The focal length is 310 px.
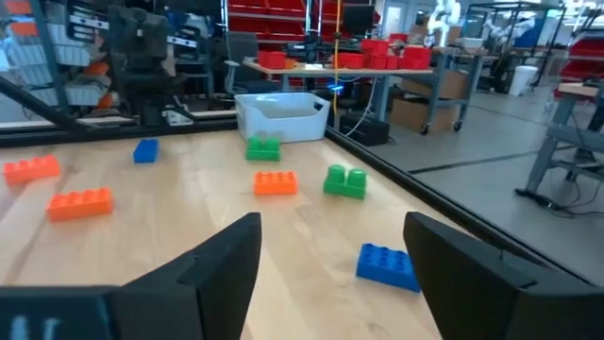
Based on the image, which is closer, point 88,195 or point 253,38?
point 88,195

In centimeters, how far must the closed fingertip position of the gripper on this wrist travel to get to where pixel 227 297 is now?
4.8

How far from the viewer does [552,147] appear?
2180mm

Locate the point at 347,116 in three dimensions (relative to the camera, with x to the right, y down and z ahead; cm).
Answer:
(50.6, -62.4, 347.8)

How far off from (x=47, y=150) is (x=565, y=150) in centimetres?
299.0

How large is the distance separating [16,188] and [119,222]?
0.196 meters

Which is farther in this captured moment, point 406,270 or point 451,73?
point 451,73

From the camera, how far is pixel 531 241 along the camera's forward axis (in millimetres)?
1776

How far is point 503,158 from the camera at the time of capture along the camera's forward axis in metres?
3.004

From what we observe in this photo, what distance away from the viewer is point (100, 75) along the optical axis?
2.513 meters

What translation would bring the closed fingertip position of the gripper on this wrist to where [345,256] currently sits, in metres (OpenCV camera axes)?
(0.037, 0.076, 0.230)

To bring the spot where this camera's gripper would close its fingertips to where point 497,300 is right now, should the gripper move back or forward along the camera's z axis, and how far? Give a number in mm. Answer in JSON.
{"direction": "back", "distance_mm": 47}

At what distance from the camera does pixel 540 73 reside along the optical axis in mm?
4642

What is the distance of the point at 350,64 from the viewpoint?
2.754m

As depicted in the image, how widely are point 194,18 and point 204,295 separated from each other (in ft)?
13.355

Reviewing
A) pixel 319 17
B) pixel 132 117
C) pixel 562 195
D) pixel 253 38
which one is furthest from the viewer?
pixel 319 17

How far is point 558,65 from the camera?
14.668 ft

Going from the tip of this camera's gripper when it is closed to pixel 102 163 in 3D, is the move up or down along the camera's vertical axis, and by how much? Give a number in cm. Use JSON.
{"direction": "up", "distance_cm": 3.1}

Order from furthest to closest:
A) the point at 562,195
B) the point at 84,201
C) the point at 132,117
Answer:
1. the point at 562,195
2. the point at 132,117
3. the point at 84,201

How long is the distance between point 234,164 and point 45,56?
2.369 meters

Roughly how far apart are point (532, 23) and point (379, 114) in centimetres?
319.5

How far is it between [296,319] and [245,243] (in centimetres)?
20.6

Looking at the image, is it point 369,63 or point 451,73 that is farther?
point 451,73

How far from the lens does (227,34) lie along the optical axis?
3234 mm

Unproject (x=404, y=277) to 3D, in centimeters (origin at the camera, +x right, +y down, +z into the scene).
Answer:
(9.7, 10.2, 29.3)

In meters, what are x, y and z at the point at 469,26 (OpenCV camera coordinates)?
(2.597, -2.258, 4.717)

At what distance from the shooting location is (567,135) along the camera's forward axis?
6.832ft
